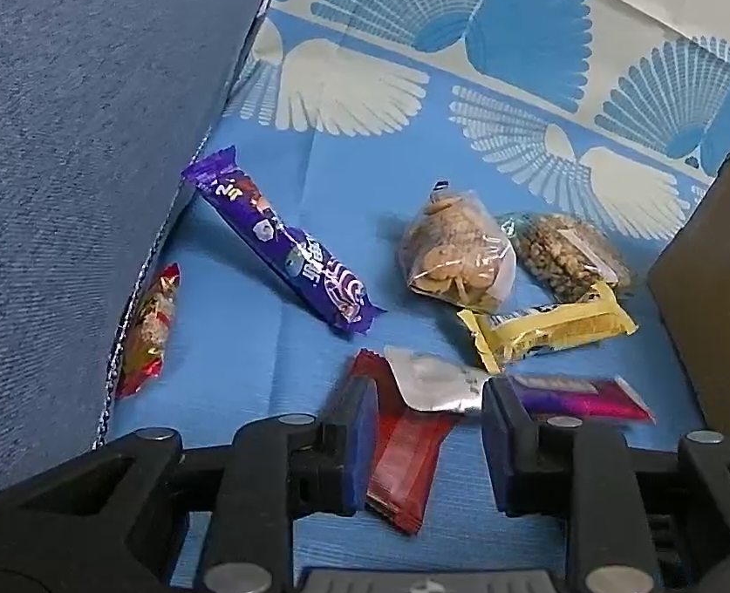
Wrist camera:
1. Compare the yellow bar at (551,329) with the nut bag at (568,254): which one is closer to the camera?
The yellow bar.
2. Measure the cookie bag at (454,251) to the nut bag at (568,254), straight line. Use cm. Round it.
Approximately 11 centimeters.
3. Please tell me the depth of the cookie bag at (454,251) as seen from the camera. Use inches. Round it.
Approximately 13 inches.
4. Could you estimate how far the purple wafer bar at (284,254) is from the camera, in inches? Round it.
Approximately 12 inches.
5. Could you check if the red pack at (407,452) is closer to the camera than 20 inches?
Yes.
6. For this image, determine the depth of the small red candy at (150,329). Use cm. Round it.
Approximately 26 centimeters.
